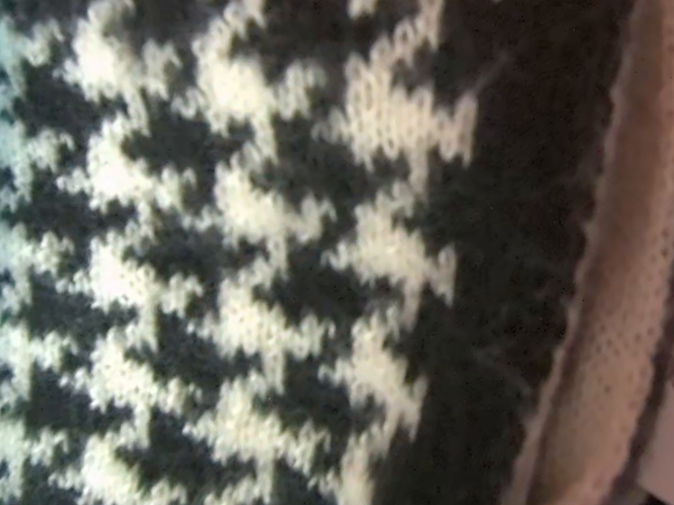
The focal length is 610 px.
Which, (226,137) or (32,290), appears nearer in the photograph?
(226,137)

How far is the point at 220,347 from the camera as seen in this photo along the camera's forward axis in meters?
0.110

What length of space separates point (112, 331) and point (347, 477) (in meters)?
0.051

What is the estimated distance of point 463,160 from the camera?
78 mm

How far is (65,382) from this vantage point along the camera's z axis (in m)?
0.132

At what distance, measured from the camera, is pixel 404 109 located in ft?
0.264

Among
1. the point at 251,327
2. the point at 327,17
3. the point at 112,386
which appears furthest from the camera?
the point at 112,386

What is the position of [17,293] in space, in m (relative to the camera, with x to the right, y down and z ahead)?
(-0.055, 0.006, 0.137)

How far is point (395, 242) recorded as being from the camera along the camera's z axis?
8.7cm

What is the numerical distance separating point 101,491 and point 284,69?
0.081 m

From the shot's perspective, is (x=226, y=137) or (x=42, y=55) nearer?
(x=226, y=137)

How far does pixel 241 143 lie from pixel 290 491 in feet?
0.164

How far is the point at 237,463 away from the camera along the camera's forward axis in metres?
0.110

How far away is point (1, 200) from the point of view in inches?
5.31

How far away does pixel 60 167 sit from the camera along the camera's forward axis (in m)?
0.124

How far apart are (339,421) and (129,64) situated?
0.061 m

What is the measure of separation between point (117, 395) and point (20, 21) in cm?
6.2

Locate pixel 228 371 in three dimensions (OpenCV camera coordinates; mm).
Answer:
(-15, 17, 109)

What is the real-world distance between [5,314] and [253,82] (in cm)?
7.3

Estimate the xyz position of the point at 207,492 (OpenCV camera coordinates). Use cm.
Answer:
(-1.9, 3.6, 11.5)

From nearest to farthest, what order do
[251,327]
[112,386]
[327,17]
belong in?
[327,17] < [251,327] < [112,386]

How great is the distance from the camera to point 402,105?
8.1cm
